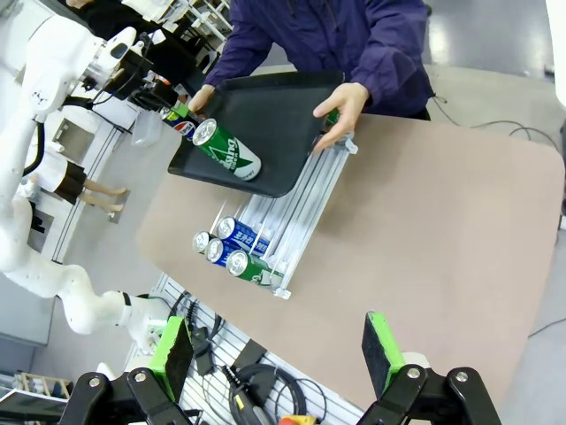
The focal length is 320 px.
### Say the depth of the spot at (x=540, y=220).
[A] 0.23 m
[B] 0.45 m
B

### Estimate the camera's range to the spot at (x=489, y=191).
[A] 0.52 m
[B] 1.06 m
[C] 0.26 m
A

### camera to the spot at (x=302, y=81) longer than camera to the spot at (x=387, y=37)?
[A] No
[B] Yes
B

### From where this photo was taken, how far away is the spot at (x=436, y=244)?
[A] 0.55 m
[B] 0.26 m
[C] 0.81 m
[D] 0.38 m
A

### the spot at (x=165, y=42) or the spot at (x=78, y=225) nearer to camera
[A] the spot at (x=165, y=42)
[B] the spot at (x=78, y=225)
A

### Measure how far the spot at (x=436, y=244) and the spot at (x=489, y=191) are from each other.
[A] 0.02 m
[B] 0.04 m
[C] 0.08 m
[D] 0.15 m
D

